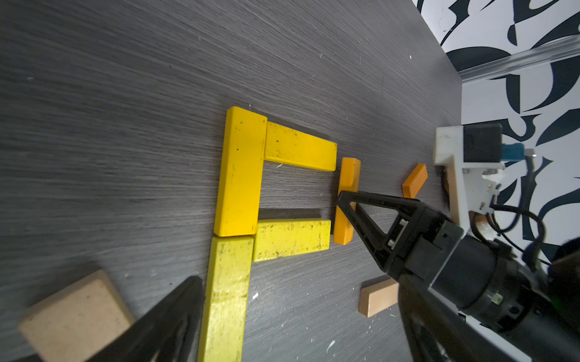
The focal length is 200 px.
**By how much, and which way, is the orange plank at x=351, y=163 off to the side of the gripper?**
right: 6.3 cm

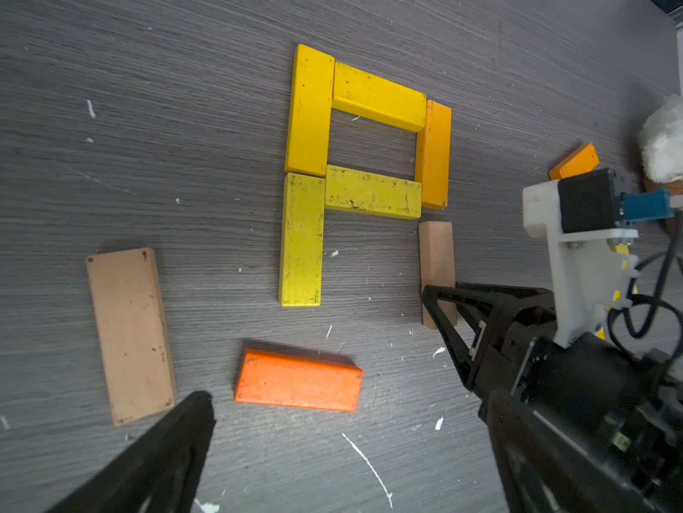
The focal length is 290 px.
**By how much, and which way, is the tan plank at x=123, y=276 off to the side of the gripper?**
left: 12.3 cm

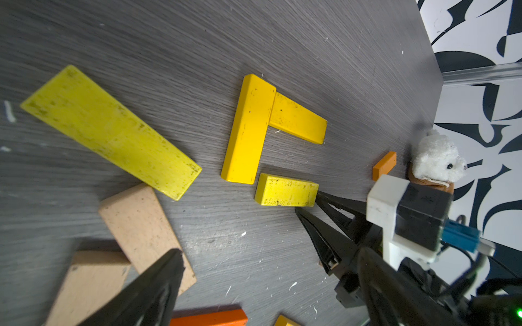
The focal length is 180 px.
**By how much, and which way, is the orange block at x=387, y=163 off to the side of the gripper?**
right: 25.2 cm

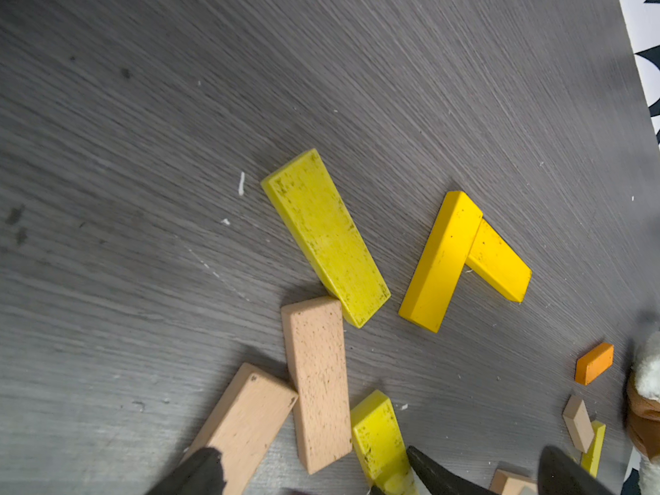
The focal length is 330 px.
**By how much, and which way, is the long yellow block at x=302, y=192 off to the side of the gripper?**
left: 3.2 cm

